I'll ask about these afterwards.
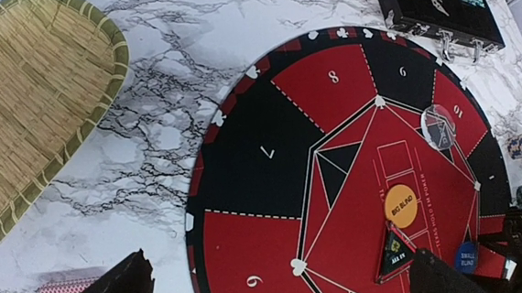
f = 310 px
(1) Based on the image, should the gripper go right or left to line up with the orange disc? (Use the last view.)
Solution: right
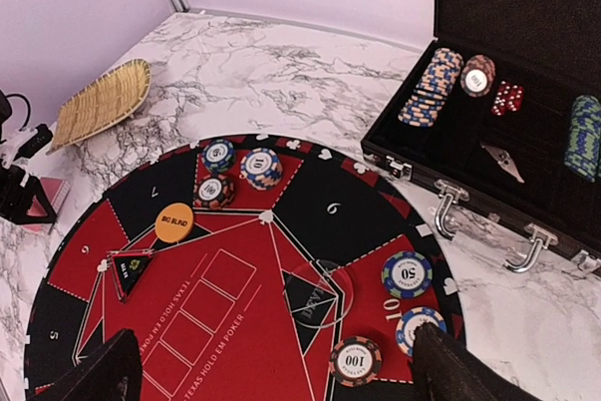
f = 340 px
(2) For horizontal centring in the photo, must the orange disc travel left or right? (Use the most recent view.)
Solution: right
